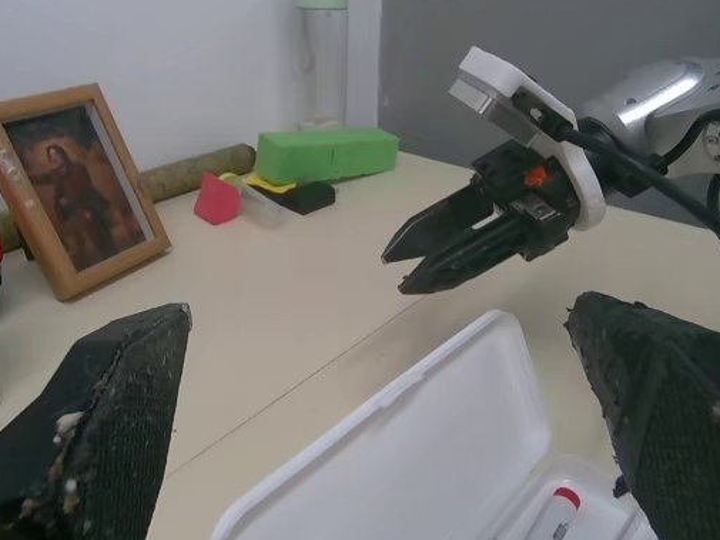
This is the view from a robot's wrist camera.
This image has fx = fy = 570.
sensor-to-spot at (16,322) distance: 47 centimeters
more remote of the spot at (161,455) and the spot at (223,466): The spot at (223,466)
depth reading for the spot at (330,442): 22 centimeters
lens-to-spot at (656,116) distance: 30 centimeters
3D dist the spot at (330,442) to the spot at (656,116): 24 centimeters
